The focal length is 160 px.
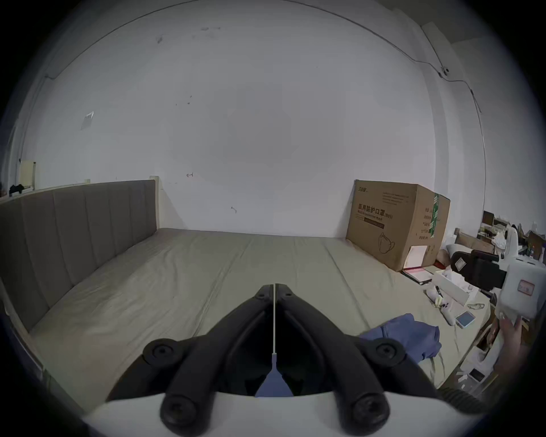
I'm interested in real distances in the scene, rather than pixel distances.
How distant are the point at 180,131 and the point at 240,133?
443 mm

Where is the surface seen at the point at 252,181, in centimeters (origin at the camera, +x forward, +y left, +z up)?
(108.3, 14.1, 25.8)

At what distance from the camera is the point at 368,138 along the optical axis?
43.80 inches

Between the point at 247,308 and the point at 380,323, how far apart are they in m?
0.533

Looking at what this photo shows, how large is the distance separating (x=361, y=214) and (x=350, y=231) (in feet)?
0.598

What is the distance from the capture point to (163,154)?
36.79 inches

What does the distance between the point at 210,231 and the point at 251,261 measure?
0.511m

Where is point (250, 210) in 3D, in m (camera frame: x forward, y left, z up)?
(1.125, 0.157, 0.059)

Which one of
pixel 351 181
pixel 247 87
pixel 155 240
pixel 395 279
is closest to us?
pixel 395 279

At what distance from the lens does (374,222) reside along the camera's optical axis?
95.4 cm

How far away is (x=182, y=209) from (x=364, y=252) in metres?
1.312

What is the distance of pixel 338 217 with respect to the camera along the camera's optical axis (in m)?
1.239

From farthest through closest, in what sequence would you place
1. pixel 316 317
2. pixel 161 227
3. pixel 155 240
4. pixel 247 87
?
pixel 161 227 → pixel 247 87 → pixel 155 240 → pixel 316 317

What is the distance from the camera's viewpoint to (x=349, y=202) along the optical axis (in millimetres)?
1228

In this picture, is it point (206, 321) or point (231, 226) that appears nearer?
point (206, 321)

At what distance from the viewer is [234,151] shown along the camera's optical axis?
1.017m

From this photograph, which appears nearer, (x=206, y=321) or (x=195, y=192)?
(x=206, y=321)

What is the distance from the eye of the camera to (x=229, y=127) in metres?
0.972

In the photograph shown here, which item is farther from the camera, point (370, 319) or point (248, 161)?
point (248, 161)

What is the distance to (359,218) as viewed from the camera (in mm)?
1128

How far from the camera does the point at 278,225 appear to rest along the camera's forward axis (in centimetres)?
117.7

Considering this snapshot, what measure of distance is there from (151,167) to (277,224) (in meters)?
1.049

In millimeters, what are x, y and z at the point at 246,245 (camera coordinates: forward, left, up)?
(923, 153, -151)
